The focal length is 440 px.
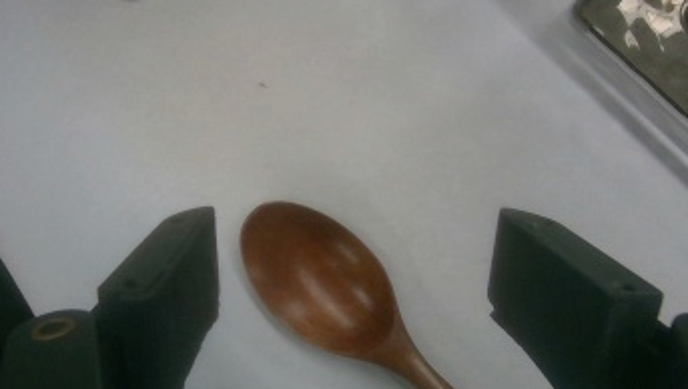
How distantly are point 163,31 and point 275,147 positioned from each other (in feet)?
0.256

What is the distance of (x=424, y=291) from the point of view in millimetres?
171

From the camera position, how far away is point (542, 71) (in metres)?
0.199

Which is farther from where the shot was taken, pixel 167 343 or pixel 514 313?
pixel 514 313

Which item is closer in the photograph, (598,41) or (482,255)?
(482,255)

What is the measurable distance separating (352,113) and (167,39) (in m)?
0.091

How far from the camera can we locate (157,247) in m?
0.078

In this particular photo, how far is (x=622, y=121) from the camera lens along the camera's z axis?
19.4 centimetres

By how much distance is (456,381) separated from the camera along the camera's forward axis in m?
0.163

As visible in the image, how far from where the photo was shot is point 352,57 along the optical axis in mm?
197

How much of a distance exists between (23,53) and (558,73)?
241 millimetres

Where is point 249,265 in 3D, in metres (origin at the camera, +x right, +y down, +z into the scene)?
(-0.034, 0.025, 0.154)

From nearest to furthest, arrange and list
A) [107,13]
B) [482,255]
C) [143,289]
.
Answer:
[143,289]
[482,255]
[107,13]

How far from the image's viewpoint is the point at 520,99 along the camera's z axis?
195 millimetres

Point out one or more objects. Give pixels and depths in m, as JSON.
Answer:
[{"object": "brown wooden spoon", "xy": [321, 281], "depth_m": 0.151}]

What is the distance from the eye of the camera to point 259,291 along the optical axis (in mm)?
153

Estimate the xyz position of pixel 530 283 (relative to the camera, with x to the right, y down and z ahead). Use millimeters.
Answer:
(36, 17, 87)

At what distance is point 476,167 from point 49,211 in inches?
7.00
